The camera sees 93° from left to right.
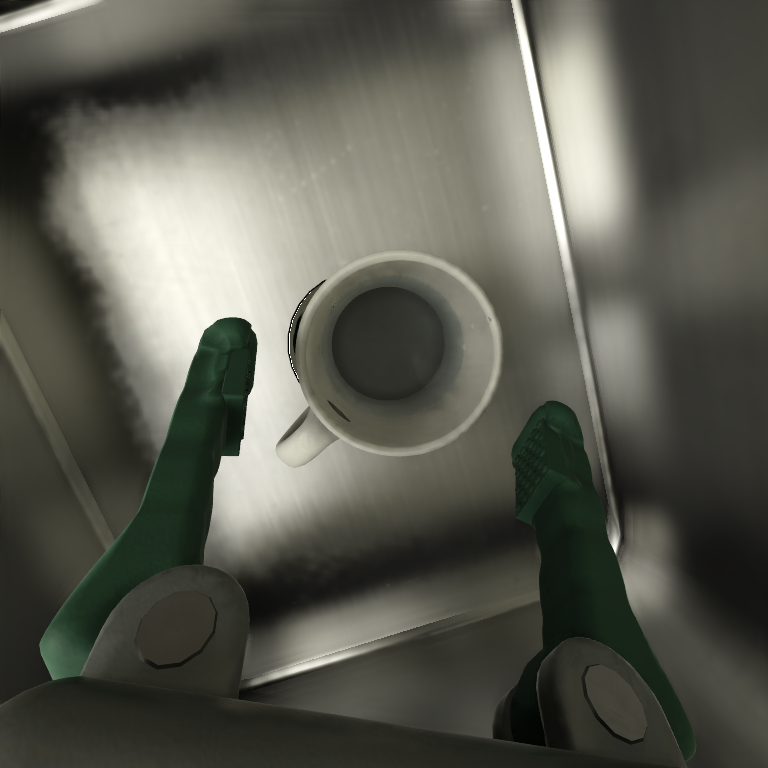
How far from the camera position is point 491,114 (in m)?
0.21

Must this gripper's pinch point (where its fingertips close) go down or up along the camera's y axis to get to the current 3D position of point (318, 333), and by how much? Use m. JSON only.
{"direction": "up", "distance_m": 0.026}

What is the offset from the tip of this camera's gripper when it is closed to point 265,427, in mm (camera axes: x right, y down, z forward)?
(-81, 25, 102)

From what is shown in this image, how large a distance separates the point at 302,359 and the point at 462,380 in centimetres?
7.8

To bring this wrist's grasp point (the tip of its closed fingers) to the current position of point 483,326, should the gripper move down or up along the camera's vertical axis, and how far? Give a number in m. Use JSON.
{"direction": "up", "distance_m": 0.027}

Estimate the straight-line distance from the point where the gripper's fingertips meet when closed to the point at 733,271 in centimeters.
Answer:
14.0

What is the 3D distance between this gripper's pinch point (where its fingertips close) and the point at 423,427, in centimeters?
3.5

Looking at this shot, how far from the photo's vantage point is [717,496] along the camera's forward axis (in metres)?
0.18

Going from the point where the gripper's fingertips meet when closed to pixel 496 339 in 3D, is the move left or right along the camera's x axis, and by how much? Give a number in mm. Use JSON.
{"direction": "right", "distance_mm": 39}

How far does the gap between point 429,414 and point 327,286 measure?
7.9cm

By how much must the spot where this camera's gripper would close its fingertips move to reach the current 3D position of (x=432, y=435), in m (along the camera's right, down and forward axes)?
(0.016, 0.018, 0.016)

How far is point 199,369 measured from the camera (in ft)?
0.33

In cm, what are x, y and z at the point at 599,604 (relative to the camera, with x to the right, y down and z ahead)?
(4.2, 4.3, 7.1)

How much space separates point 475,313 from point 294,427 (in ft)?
0.35

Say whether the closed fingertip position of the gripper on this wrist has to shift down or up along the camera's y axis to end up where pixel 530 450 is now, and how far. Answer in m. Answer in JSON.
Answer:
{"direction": "down", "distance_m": 0.020}

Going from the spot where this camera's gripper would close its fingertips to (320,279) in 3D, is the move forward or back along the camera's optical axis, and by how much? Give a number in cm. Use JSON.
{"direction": "forward", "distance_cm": 8.8}

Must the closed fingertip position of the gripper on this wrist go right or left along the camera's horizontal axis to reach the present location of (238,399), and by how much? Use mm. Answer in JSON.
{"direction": "left", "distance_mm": 41}

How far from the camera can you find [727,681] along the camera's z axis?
188 millimetres

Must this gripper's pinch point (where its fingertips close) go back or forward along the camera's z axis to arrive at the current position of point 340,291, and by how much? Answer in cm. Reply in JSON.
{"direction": "forward", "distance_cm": 1.9}

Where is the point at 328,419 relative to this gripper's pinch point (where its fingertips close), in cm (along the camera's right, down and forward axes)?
(-2.5, 1.0, 0.6)
